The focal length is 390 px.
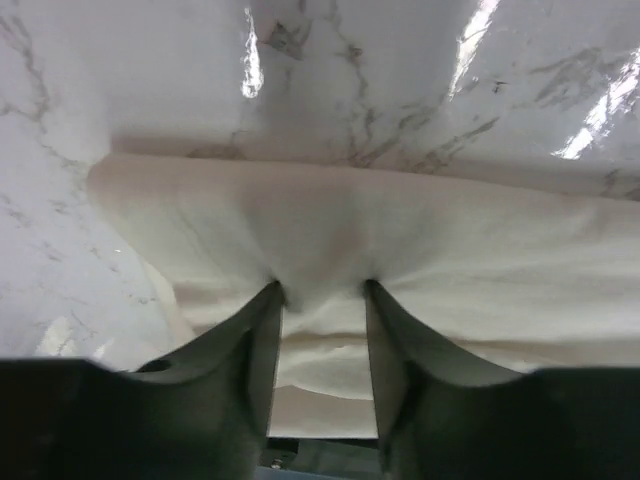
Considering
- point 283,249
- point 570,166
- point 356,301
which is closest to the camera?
point 570,166

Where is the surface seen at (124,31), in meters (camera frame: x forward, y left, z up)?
(0.086, 0.045, 0.047)

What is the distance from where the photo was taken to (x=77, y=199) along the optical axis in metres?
0.13

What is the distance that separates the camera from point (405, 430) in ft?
0.24

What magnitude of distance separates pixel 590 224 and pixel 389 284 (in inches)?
2.43

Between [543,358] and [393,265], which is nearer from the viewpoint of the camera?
[393,265]

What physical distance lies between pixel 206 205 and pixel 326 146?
38mm

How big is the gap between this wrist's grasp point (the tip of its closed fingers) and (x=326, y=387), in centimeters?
6.0

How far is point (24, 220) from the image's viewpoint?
0.14m

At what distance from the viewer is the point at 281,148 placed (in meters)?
0.11

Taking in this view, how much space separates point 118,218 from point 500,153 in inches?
4.32

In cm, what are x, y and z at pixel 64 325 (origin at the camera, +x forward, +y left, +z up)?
(20.2, 13.6, -4.4)

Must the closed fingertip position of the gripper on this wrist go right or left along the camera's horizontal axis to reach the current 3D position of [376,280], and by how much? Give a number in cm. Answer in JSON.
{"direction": "right", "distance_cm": 1.9}

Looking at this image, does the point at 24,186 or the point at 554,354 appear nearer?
the point at 24,186

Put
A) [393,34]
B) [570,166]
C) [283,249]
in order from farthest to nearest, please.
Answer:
[283,249]
[570,166]
[393,34]

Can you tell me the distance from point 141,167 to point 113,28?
0.118 ft

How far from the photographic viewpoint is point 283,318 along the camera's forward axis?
15.2 centimetres

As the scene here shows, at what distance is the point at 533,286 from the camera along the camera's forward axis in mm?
132

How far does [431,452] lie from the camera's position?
62 millimetres

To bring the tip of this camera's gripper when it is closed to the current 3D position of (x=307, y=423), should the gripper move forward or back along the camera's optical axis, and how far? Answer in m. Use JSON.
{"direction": "forward", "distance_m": 0.047}

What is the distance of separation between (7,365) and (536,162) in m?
0.11

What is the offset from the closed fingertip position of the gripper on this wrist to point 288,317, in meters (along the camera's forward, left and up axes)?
(0.002, 0.013, -0.010)

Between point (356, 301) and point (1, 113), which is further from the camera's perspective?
point (356, 301)

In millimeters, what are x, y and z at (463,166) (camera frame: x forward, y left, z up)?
(106, -37, 20)

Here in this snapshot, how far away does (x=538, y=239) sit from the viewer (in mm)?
111

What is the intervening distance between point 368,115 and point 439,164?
0.96 inches

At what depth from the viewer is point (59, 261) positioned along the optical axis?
157 mm
